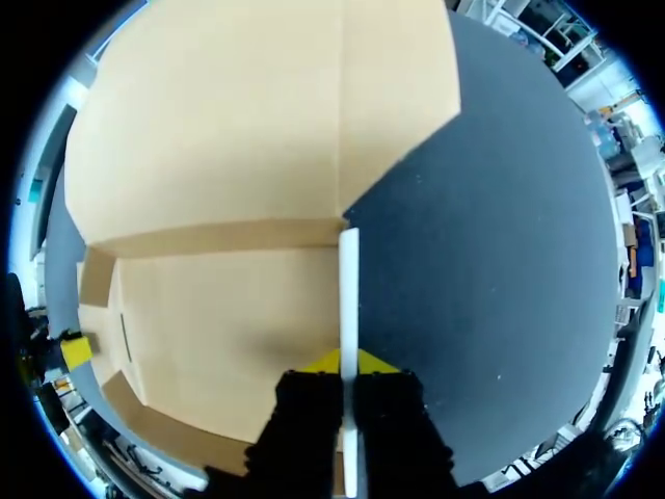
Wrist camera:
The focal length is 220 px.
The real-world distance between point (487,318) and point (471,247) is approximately 4.7 cm.
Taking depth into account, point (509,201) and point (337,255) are 12.8 cm apart.
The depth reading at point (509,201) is 11.8 cm.
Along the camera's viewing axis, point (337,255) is 11.2 cm out.
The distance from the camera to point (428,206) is 11.5 cm.
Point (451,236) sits 11.6 cm from the camera.
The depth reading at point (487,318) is 11.6 cm.
